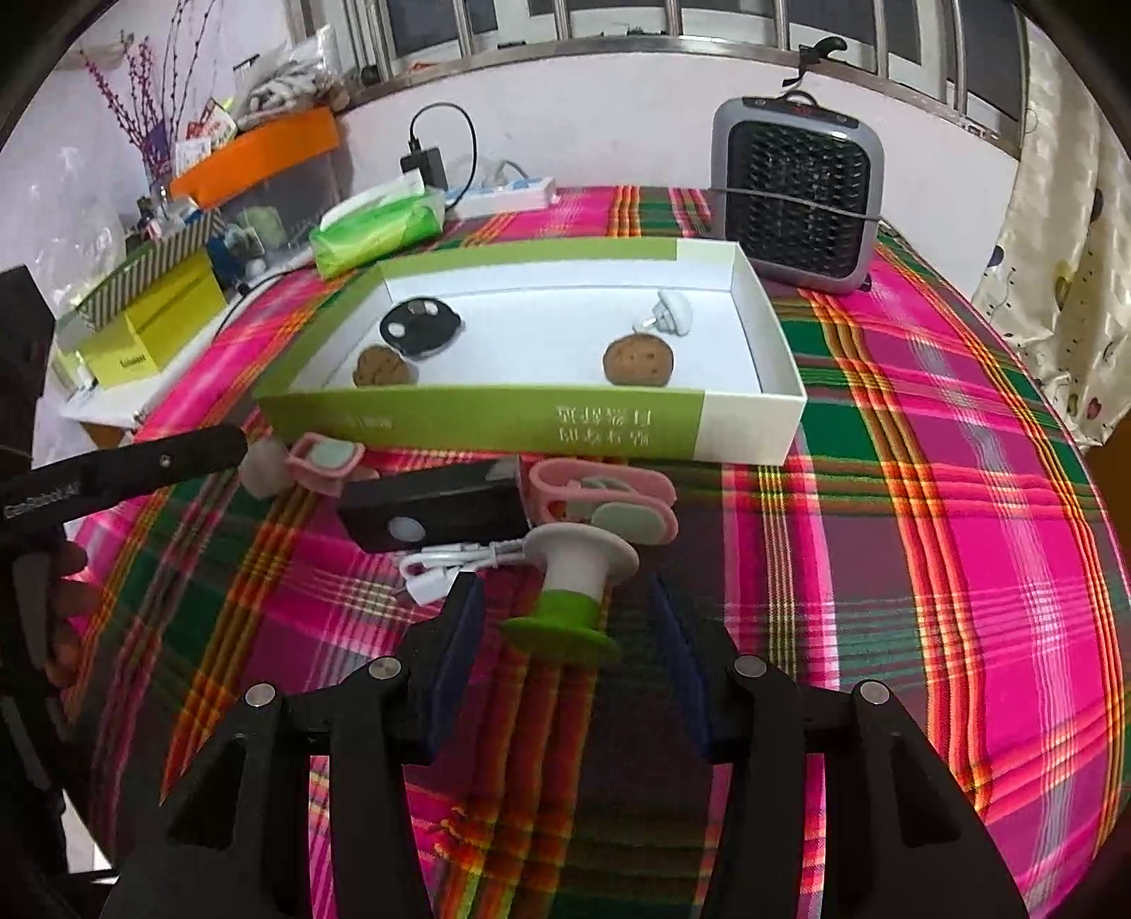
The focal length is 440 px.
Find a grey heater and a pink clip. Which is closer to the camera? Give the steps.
Grey heater: at (799, 170), depth ≈ 18.9 cm
Pink clip: at (555, 480), depth ≈ 14.3 cm
Comparison: 14.3 < 18.9
Answer: pink clip
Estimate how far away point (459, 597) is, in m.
0.103
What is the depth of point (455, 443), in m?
0.173
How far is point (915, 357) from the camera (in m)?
0.196
